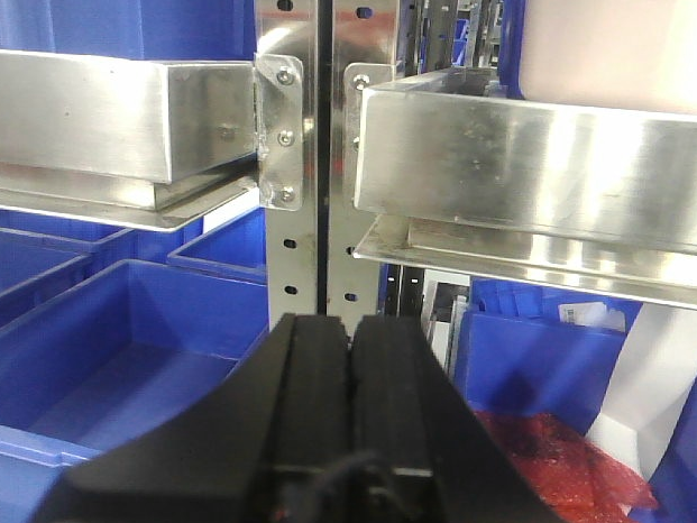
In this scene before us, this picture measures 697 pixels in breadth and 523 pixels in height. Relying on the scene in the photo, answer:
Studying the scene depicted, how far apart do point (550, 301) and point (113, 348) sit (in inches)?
30.49

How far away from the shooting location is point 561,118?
0.275 metres

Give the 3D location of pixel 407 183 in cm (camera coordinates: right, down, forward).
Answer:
(3.2, -4.3, 30.4)

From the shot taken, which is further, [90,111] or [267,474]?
[90,111]

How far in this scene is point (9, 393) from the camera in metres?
0.782

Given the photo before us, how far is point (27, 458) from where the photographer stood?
56.0 cm

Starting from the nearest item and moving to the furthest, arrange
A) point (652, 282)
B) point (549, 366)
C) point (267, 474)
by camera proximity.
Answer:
1. point (267, 474)
2. point (652, 282)
3. point (549, 366)

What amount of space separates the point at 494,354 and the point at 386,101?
81.6 cm

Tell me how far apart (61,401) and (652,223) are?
0.889m

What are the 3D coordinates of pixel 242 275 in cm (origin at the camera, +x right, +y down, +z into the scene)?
(-19.9, 2.7, 104.0)

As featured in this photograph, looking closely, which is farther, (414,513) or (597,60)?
(597,60)

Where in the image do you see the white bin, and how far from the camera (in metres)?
[614, 48], 0.423 metres

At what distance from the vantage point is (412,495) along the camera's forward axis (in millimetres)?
71

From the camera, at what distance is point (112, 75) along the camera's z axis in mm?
314

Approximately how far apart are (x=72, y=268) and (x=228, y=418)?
960mm

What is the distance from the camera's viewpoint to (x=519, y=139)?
0.928ft

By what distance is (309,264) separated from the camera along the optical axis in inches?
19.59

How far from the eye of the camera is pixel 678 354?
2.887 ft
